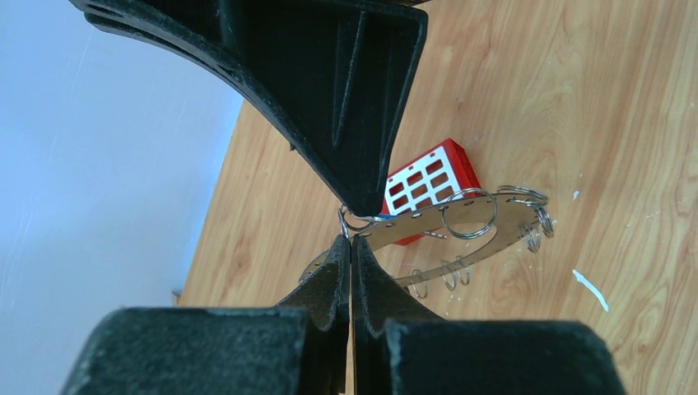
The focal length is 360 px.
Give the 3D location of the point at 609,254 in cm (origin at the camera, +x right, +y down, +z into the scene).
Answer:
(18.3, 3.9, 25.4)

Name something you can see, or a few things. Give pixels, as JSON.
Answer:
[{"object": "small wire ring", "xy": [355, 220]}]

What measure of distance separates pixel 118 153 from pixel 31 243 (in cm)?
17.2

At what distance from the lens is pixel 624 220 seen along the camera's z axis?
25.3 centimetres

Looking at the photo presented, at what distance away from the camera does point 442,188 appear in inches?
12.40

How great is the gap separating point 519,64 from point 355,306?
327mm

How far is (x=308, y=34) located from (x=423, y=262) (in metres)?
0.276

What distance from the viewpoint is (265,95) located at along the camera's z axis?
107 millimetres

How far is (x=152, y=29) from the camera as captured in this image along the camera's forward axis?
0.090 meters

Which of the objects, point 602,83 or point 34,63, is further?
point 34,63

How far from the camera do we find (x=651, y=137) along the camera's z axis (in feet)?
0.828

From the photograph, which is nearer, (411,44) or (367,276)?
(367,276)

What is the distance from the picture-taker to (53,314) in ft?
1.768

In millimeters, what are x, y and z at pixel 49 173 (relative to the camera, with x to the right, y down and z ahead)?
(-437, -39, 502)

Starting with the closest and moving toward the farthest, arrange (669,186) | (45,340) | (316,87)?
1. (316,87)
2. (669,186)
3. (45,340)

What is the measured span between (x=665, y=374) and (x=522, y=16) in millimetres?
309

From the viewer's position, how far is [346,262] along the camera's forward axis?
0.112 m

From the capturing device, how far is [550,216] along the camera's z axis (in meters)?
0.284
